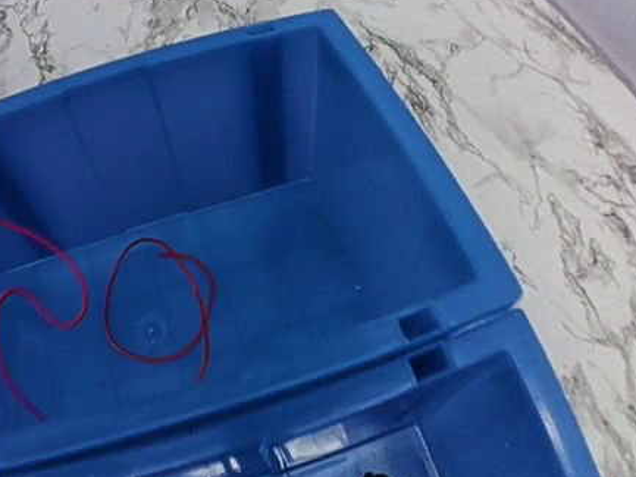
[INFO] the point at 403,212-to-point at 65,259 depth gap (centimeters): 7
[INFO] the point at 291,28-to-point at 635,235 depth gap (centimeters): 10
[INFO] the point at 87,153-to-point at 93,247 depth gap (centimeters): 5
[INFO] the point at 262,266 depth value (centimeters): 27
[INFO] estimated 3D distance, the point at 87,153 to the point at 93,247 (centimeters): 7
